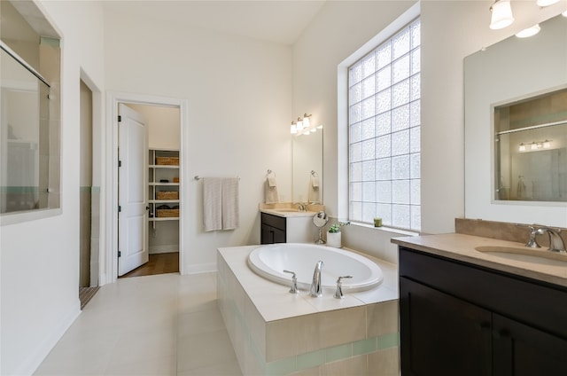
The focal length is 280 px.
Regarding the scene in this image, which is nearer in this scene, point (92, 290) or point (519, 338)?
point (519, 338)

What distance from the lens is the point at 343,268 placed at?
2.42 metres

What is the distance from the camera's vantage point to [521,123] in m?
1.41

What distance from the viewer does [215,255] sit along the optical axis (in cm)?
379

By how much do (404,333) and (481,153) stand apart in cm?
110

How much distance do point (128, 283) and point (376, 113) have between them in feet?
11.0

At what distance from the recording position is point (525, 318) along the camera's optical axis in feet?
3.06

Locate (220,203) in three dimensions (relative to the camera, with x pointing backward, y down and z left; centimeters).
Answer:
(-375, 21, 86)

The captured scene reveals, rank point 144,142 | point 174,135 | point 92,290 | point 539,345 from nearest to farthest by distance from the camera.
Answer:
point 539,345
point 92,290
point 144,142
point 174,135

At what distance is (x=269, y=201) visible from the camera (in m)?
4.00

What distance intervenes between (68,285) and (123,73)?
2.50 meters

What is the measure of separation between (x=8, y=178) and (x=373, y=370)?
2.34 m

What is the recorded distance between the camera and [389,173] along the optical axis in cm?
253

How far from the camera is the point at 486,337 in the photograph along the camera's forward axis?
3.43 feet

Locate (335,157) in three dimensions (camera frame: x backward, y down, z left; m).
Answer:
(-3.10, -0.34, -0.58)

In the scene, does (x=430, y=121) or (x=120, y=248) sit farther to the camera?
(x=120, y=248)

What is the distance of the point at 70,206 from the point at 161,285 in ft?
4.47

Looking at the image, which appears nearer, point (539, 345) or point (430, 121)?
point (539, 345)

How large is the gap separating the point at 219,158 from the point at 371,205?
2143 mm

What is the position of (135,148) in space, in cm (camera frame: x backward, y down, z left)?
(-379, -54, 202)

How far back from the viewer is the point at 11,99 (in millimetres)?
1661

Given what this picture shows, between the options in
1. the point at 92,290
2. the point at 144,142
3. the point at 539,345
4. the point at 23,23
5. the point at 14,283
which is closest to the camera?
the point at 539,345

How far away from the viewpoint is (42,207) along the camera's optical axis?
196 centimetres
